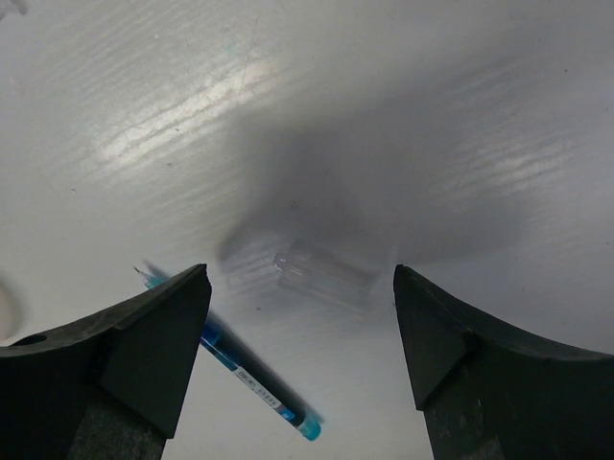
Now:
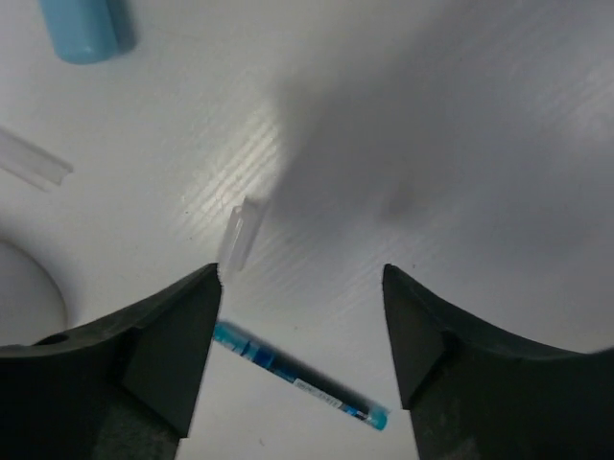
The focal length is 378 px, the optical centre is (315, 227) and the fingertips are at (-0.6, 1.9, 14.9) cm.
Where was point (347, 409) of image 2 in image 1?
[284, 412]
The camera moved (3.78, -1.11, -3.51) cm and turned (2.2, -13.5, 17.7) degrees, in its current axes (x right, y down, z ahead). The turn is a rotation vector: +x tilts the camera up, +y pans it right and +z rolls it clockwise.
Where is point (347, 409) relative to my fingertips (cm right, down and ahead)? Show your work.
Same point in image 1: (284, 412)
Lens distortion: small
With the camera's turn undone = (284, 412) rotated by (-2.2, 13.5, -17.7) degrees = (436, 422)
Shift in x = 436 − 347 = 89 px
Pixels from centre = 436 − 315 = 121 px
Depth = (focal length × move right − pixels from centre × move ahead) / shift = (378 × 3.78 − 121 × (-3.51)) / 89 = (1428.84 − (-424.71)) / 89 = 1853.55 / 89 = 20.8 cm
Right of the camera = (x − centre x) × depth / focal length = (347 − 315) × 20.8 / 378 = 1.8 cm
Down from the camera = (y − centre y) × depth / focal length = (409 − 227) × 20.8 / 378 = 10.0 cm
From the fingertips = (right, down, depth) − fingertips = (1.8, 10.0, 20.8) − (-0.6, 1.9, 14.9) = (2.4, 8.1, 5.9) cm
Between the fingers? no
